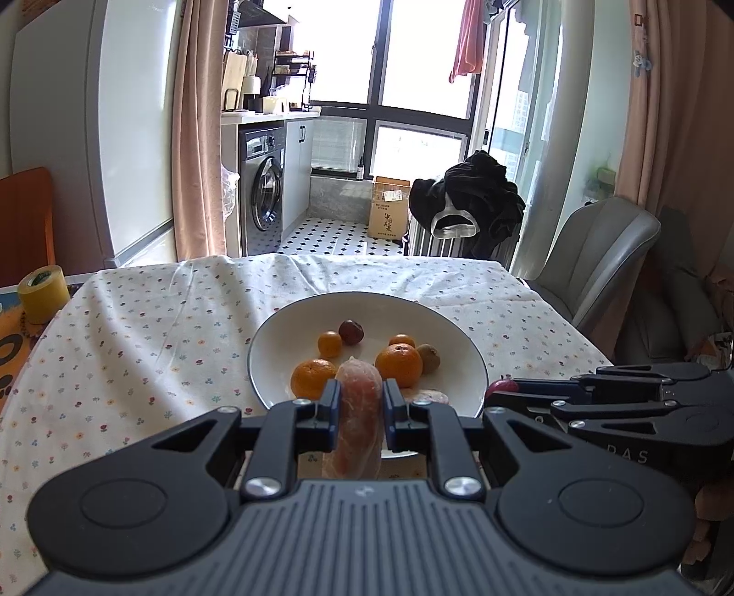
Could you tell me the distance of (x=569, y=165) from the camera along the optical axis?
1043mm

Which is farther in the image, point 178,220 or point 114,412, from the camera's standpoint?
point 178,220

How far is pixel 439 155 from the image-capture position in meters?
2.60

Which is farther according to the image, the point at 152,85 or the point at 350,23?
the point at 350,23

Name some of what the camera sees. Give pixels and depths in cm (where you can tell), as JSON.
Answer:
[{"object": "kiwi", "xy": [429, 358], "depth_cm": 31.0}, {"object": "white plate", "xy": [459, 348], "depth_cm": 31.8}, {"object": "dark red fruit", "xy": [350, 332], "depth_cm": 33.5}, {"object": "yellow tape roll", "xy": [44, 293]}, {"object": "grey chair", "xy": [605, 252]}]

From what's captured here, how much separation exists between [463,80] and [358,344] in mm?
2691

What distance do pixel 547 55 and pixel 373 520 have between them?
1.75m

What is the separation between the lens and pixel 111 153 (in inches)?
25.60

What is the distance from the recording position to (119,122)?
2.105 ft

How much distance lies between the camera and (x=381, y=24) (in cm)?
200.1

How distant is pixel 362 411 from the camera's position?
0.423ft

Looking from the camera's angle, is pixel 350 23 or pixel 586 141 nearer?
pixel 586 141

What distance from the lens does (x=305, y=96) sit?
228.6 cm

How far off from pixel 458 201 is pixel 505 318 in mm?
866

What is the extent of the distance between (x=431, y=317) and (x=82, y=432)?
35.6 centimetres

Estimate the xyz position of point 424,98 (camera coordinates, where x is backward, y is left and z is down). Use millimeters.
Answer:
(-2314, -483, -1639)

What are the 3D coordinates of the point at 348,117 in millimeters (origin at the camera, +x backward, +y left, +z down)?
(-2467, 118, -1531)

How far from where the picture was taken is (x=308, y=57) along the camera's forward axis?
84.56 inches
